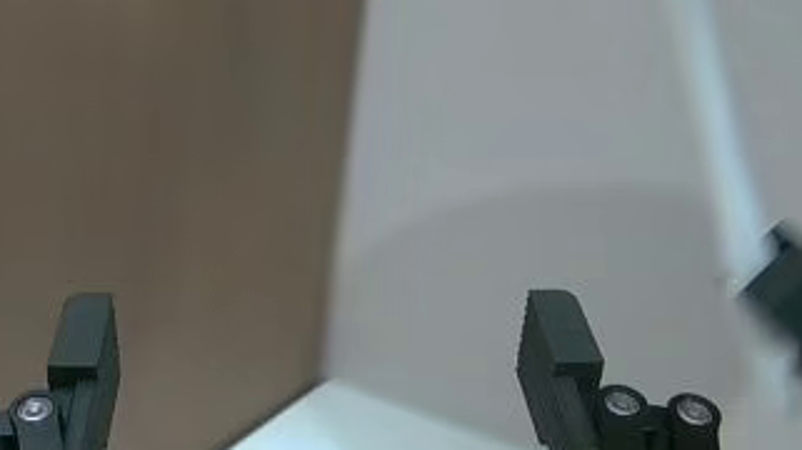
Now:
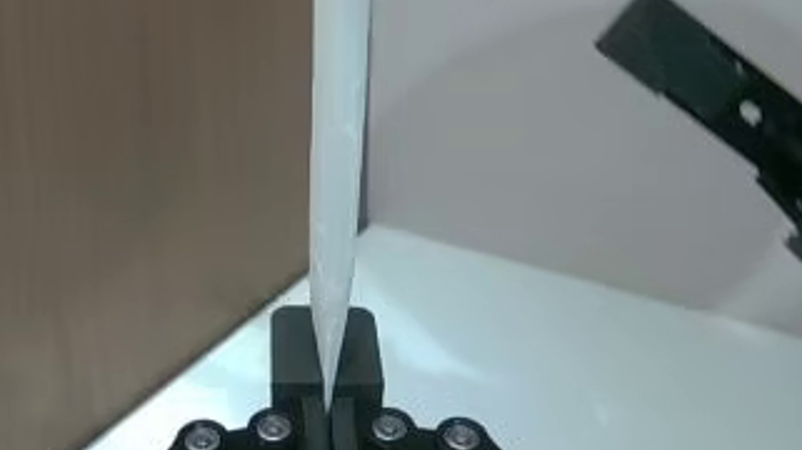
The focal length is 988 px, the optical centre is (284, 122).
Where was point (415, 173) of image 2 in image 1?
[376, 331]
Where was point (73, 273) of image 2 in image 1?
hidden
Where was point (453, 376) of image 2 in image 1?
out of view
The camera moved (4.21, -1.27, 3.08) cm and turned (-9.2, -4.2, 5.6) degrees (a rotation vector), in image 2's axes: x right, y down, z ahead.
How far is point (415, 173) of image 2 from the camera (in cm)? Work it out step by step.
Same point in image 1: (376, 331)
Lens distortion: small
Without the rotation = (376, 331) rotated by (9.2, 4.2, -5.6) degrees = (459, 157)
Shift in x = 459 - 415 = 44 px
Pixels from centre = 459 - 284 = 175 px
Depth = (focal length * move right - pixels from centre * move ahead) / shift = (988 * 4.21 - 175 * 3.08) / 44 = (4159.48 - 539) / 44 = 3620.48 / 44 = 82.3 cm
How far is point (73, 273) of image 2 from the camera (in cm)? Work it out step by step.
Same point in image 1: hidden, so can't triangulate
Estimated depth: about 57.1 cm
